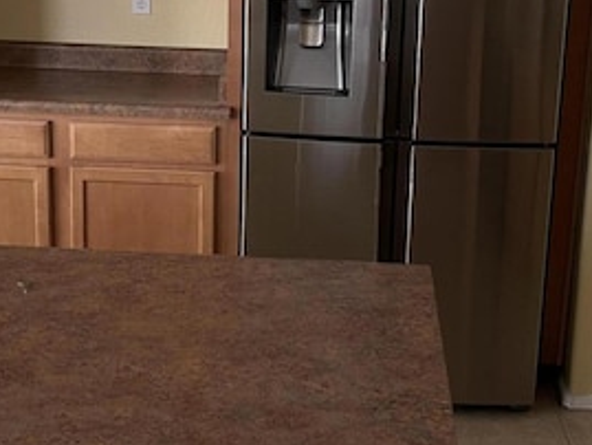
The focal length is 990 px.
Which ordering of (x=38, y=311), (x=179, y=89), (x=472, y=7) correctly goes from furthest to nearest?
(x=179, y=89), (x=472, y=7), (x=38, y=311)

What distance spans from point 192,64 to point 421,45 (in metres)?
1.12

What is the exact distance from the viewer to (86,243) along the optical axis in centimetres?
323

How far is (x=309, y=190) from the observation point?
293cm

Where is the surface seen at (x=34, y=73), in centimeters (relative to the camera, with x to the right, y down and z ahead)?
(-96, -54, 358)

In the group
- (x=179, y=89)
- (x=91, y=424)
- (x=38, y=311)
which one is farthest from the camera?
(x=179, y=89)

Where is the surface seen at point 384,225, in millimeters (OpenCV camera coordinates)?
(261, 7, 2958)

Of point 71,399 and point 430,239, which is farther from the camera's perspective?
point 430,239

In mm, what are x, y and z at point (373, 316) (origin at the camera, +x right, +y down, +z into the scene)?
(115, 138, 1507)

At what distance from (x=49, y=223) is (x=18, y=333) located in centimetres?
185

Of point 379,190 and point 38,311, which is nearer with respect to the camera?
point 38,311

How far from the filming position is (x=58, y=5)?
3.62 meters

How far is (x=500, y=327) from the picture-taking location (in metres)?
3.04

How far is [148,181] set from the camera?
10.3 ft

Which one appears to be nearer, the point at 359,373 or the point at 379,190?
the point at 359,373

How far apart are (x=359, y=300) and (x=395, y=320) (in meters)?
0.09

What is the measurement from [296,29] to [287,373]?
171cm

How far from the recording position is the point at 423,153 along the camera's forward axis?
2866 millimetres

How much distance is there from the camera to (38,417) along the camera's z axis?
1.19m

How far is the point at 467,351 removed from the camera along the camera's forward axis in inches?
121

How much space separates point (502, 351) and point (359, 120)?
84cm

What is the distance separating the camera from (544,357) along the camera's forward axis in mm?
3207

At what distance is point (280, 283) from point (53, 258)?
397mm
